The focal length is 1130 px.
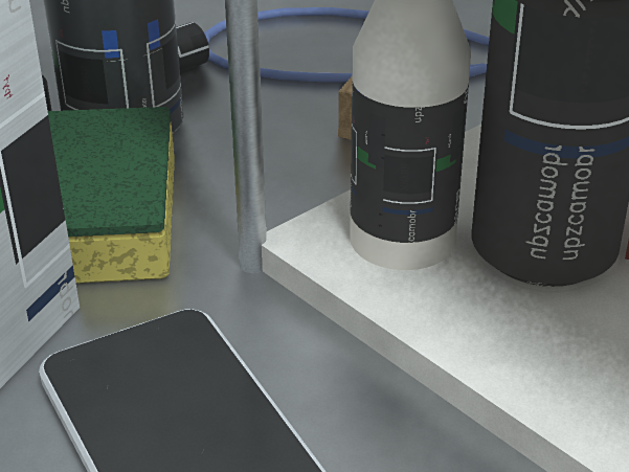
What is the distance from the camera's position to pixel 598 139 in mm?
438

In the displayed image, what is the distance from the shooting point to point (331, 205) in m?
0.54

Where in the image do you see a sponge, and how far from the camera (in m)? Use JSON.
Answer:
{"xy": [116, 190], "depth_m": 0.518}

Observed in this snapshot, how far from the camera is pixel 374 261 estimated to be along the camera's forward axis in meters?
0.50

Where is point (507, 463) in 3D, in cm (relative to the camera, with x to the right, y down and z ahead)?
(7.3, 8.6, 42.3)

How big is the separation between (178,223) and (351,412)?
0.508 ft

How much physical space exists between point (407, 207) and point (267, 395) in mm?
100

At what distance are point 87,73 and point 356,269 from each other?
0.605ft

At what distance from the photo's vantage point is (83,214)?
0.50 m

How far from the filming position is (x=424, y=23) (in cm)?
43.7

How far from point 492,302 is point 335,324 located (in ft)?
0.23

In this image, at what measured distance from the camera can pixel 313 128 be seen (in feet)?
2.06

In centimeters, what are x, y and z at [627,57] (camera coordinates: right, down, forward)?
(11.7, -6.7, 42.0)

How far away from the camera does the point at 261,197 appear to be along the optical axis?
49.9cm

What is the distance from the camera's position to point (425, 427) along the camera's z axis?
0.44 metres
